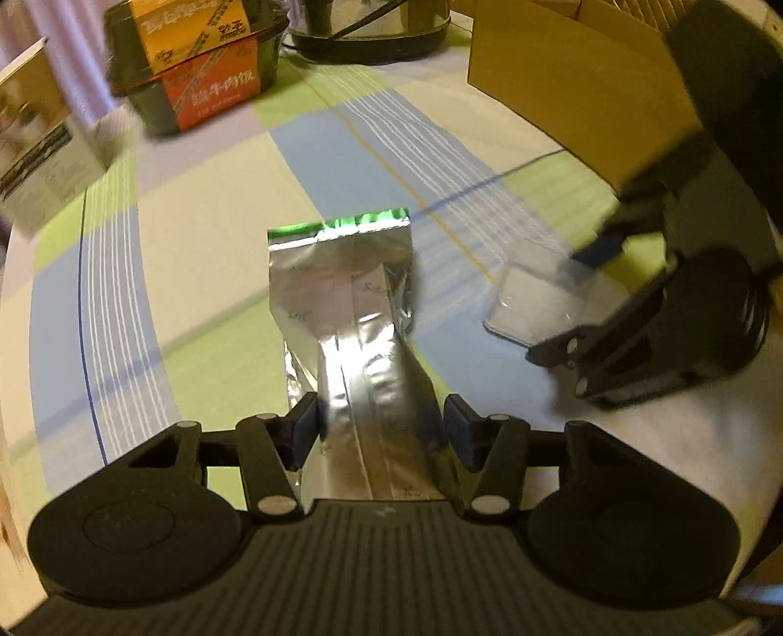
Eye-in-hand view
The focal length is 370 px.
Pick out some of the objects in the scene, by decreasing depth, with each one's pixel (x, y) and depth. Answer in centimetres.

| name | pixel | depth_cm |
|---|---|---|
| black plastic food container | [130, 75] | 22.6 |
| clear plastic case | [541, 293] | 22.6 |
| brown cardboard box | [602, 82] | 21.6 |

